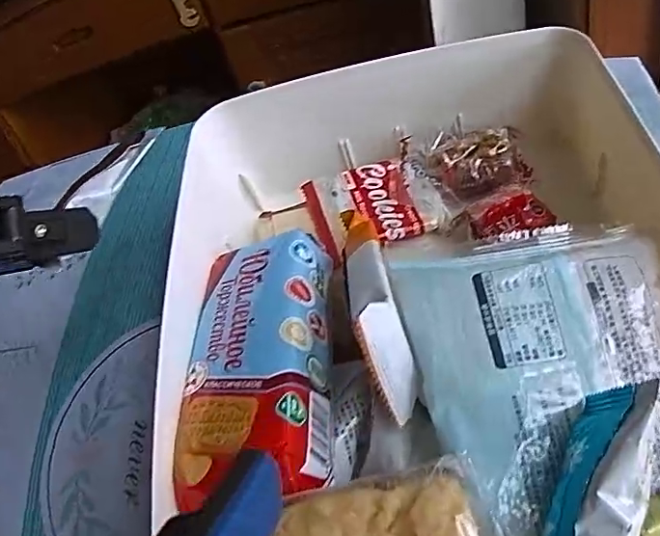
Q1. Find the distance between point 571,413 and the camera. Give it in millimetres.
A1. Depth: 205 millimetres.

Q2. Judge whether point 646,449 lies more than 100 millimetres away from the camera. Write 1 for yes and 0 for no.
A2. 1

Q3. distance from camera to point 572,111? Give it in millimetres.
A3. 351 millimetres, roughly.

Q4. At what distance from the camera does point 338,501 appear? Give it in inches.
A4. The depth is 7.2 inches.

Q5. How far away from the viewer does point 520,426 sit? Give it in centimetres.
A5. Maybe 20.4 centimetres.

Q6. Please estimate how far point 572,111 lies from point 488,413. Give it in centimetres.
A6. Just about 23.4 centimetres.

